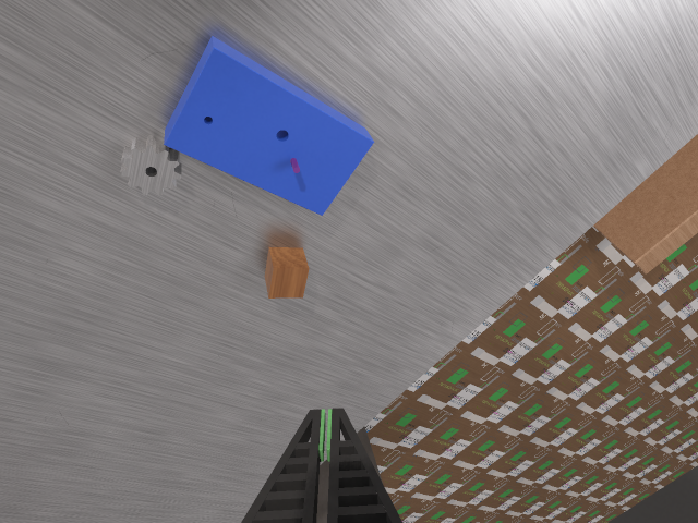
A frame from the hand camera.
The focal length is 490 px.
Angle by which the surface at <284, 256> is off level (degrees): 90°
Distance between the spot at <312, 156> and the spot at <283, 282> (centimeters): 11.4 centimetres
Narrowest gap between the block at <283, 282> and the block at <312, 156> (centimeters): 4.9 centimetres
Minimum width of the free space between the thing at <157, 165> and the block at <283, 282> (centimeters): 9.6 centimetres
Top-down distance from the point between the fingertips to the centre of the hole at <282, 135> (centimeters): 1.8 centimetres
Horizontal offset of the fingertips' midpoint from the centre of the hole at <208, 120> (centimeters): 3.0 centimetres
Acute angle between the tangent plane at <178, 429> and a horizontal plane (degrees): 0°
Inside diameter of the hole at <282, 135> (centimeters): 0.8 centimetres
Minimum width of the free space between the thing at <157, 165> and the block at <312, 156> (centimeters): 0.6 centimetres
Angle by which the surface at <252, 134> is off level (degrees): 0°
